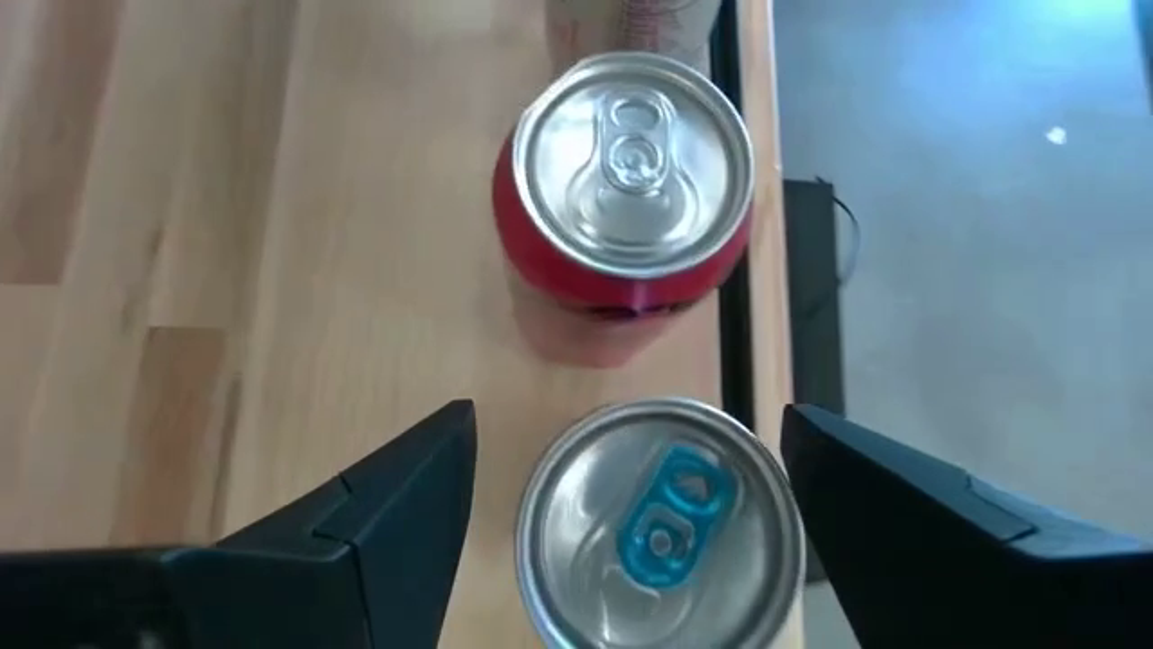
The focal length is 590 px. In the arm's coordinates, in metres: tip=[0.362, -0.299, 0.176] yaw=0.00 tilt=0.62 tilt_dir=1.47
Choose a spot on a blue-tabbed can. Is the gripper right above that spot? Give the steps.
Blue-tabbed can: at (658, 529)
Going straight down, the gripper lands at: (642, 426)
Gap right in the picture ~ 0.002 m
Gap up in the picture ~ -0.018 m
Picture right, in the arm's axes = (cos(yaw), sin(yaw)) = (cos(0.00), sin(0.00)) = (1.000, 0.000)
Picture up, in the arm's axes = (-sin(yaw), cos(yaw)) = (0.000, 1.000)
Move = gap right * picture right + gap up * picture up = 0.002 * (1.000, 0.000) + (-0.018) * (0.000, 1.000) = (0.002, -0.018) m
Target = tip + move = (0.362, -0.299) + (0.002, -0.018) = (0.364, -0.317) m
Distance to move = sqrt(0.002**2 + (-0.018)**2) = 0.018 m
Lined up (within 0.02 m)? 0.018 < 0.02, so yes
